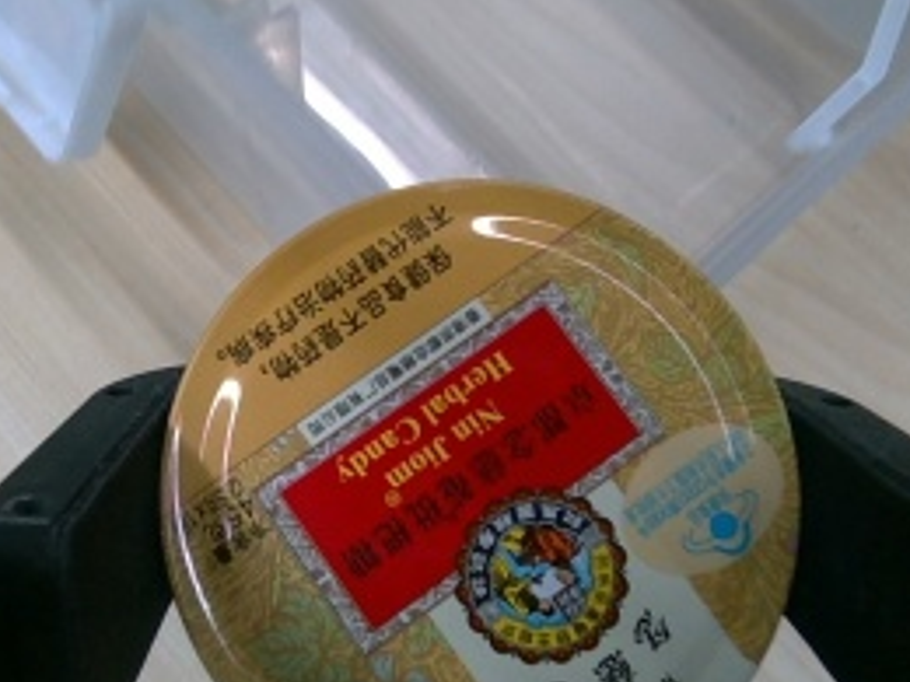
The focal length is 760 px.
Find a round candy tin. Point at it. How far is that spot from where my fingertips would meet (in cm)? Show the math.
Where the fingertips would meet: pixel (447, 400), depth ≈ 11.2 cm
Round candy tin: pixel (484, 505), depth ≈ 7.1 cm
Forward = object depth - fingertip depth = 7.1 - 11.2 = -4.1 cm
Right of the fingertips ≈ 0.0 cm
Down from the fingertips ≈ 0.7 cm
Distance = √(forward² + right² + down²) = √((-4.1)² + 0.0² + 0.7²) = 4.2 cm
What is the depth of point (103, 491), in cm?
6.7
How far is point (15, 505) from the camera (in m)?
0.064
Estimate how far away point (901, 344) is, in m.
0.249
